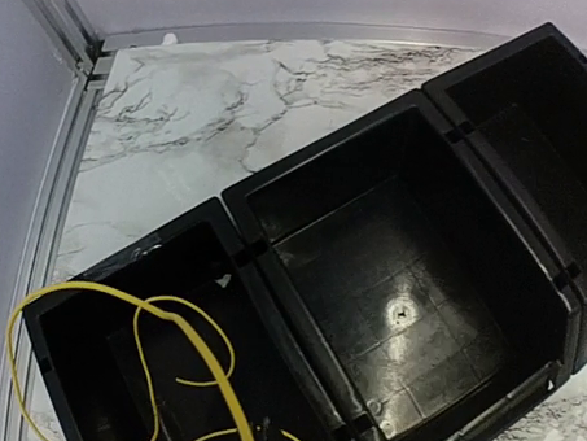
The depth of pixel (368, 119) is 217 mm.
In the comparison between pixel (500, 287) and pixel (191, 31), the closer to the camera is pixel (500, 287).
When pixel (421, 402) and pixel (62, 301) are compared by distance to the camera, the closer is pixel (62, 301).
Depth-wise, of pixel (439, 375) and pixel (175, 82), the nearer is pixel (439, 375).
